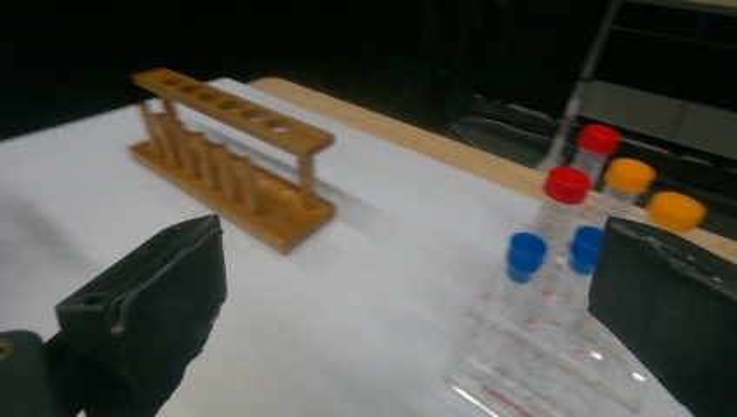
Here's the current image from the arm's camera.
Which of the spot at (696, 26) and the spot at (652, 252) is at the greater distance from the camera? spot at (696, 26)
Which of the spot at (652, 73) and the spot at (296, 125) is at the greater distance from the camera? spot at (652, 73)
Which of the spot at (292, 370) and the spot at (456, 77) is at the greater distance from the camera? spot at (456, 77)
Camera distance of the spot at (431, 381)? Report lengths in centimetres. 23.5
